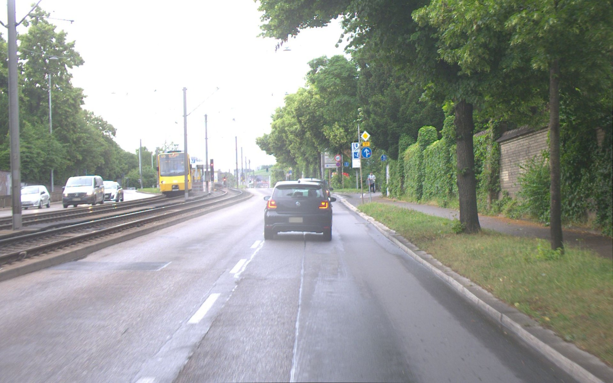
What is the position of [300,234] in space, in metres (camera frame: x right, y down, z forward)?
(-0.09, 1.13, 26.58)

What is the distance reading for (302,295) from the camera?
13.6 metres

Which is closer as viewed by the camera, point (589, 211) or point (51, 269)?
point (51, 269)

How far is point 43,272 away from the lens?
53.0 ft

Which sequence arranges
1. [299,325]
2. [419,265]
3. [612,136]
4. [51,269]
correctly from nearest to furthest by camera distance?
[299,325] → [51,269] → [419,265] → [612,136]

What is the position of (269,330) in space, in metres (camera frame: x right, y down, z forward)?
(-0.34, 1.37, 10.61)

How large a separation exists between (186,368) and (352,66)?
65.0 meters

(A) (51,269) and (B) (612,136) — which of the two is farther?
(B) (612,136)

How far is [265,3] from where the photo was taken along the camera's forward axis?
2299 cm

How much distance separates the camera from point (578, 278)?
12.9 meters

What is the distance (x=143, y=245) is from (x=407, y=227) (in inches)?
310

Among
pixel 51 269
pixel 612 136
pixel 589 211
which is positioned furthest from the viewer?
pixel 589 211

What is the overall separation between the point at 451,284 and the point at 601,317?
16.5ft

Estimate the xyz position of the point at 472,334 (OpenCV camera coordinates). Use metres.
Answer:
(1.58, 1.38, 10.30)

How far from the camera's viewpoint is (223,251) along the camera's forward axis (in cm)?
2076

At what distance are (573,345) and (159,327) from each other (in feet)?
13.1

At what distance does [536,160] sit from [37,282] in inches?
701

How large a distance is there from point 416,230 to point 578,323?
1561cm

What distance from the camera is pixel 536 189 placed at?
95.9 ft

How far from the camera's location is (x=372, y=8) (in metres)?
21.7

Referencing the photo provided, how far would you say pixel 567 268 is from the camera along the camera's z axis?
13.6 meters

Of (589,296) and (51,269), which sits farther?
(51,269)

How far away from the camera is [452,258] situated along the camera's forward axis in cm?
1791
